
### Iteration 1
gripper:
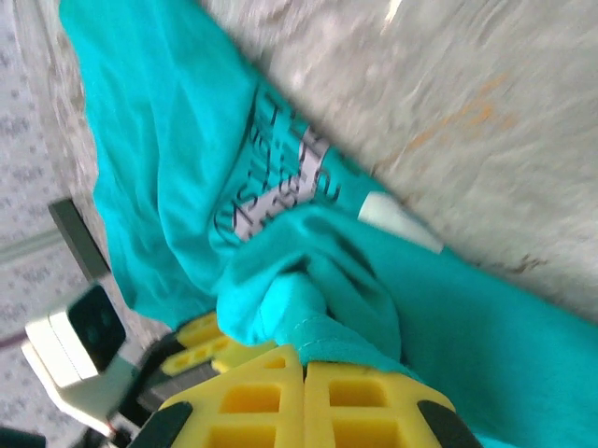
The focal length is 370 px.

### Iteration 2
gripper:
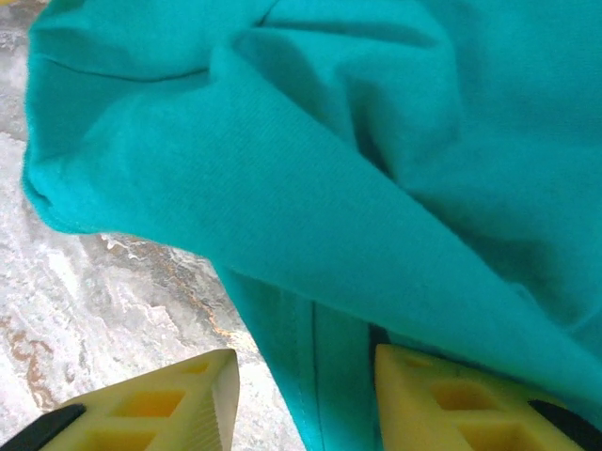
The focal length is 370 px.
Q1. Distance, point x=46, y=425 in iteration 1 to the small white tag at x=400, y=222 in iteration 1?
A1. 78.8 centimetres.

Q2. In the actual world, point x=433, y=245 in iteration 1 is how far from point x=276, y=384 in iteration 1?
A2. 8.1 centimetres.


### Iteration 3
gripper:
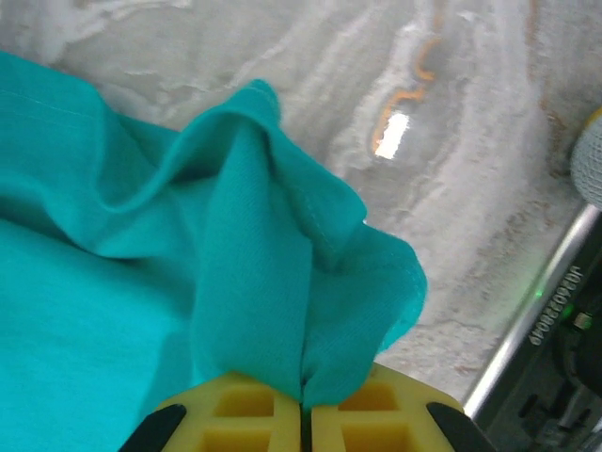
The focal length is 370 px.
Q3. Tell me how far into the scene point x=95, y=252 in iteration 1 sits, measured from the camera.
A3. 62.4 centimetres.

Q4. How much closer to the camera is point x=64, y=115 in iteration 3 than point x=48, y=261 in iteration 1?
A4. 68.0 centimetres.

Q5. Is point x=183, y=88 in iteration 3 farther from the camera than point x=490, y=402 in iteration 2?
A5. Yep.

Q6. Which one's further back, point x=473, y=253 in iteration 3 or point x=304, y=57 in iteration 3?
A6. Point x=473, y=253 in iteration 3.

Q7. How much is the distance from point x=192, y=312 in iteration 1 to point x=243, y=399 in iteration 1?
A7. 25.4 centimetres.

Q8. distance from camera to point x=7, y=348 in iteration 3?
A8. 13.9 centimetres.

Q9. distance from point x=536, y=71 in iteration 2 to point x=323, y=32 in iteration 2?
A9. 4.8 centimetres.

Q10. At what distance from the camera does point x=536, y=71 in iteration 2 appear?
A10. 7.9 centimetres.

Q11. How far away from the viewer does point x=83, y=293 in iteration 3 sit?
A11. 13.4 centimetres.

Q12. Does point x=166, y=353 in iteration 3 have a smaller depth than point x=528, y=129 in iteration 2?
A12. Nope.

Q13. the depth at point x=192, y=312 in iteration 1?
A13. 31.0 centimetres.

